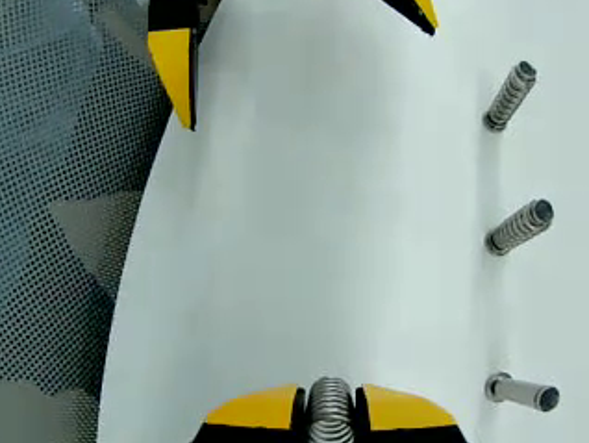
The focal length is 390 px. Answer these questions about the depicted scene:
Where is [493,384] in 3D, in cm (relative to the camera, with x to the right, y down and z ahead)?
(10.5, 9.0, 17.8)

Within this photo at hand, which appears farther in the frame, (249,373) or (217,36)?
(217,36)

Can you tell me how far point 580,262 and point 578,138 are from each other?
9.0cm

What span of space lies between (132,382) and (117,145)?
0.568 ft

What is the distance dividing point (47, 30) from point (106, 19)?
0.049 metres

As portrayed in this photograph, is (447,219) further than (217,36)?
No

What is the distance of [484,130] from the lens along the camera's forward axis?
22.4 centimetres

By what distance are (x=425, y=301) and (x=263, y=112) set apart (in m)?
0.151

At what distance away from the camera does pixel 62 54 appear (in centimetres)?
22.4

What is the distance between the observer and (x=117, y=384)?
0.203 meters

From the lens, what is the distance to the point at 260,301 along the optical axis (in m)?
0.210

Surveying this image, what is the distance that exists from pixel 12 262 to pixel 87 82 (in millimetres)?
138

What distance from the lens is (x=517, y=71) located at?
17.2cm

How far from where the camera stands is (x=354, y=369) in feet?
0.635

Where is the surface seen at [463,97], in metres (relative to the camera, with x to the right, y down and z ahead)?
(0.111, -0.082, 0.233)

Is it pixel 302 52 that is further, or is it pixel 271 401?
pixel 302 52

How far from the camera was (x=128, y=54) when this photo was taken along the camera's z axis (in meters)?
0.264

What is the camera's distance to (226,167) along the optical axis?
23.5 centimetres

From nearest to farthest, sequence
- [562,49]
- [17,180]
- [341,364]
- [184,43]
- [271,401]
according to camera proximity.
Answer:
[271,401] < [184,43] < [341,364] < [17,180] < [562,49]

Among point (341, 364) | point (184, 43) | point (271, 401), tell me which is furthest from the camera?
point (341, 364)

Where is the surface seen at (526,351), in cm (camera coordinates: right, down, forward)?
(12.9, 7.5, 18.3)

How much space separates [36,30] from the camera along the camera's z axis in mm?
198

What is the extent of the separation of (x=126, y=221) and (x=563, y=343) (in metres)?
0.311
